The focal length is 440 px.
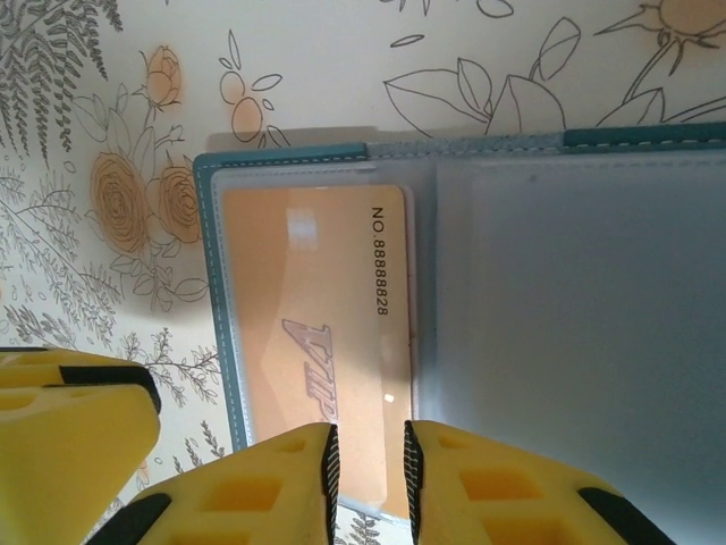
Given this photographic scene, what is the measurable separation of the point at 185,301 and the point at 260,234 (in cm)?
6.5

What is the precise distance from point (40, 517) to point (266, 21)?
4.71 inches

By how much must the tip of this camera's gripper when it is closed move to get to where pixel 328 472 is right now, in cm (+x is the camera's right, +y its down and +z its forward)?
(-0.8, 0.3, -0.8)

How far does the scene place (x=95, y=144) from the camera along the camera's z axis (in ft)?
0.556

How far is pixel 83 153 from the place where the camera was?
176mm

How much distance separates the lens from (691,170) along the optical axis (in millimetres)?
64

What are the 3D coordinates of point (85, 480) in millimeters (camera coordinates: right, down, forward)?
(-59, 44, 92)

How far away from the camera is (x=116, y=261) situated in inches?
7.20

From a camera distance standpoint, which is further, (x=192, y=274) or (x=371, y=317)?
(x=192, y=274)

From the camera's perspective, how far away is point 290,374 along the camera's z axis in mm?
122

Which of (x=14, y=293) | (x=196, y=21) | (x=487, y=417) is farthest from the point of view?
(x=14, y=293)

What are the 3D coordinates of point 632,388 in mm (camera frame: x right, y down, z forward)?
(44, 19, 73)

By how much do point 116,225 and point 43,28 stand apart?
7.9 cm

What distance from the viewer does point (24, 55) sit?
0.183 metres

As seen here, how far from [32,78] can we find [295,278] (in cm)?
16.4

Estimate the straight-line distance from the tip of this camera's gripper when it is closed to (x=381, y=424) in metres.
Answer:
0.016

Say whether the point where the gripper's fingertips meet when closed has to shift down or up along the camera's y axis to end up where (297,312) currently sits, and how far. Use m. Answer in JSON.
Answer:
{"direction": "up", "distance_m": 0.025}

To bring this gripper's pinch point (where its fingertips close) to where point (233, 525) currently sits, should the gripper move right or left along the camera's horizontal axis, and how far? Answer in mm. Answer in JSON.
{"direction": "left", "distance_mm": 19}

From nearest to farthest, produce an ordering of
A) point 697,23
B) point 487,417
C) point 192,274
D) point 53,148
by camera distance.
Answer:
1. point 697,23
2. point 487,417
3. point 192,274
4. point 53,148

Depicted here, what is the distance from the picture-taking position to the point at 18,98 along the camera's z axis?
0.638 ft

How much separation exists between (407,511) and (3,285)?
10.98 inches

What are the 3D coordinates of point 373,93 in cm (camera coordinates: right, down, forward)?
(0.2, -4.1, 10.1)

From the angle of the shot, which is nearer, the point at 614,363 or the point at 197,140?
the point at 614,363

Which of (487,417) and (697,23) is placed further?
(487,417)

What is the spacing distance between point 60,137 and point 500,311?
0.193m

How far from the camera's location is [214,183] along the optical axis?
0.398 feet

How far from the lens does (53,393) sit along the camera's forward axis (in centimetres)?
9.6
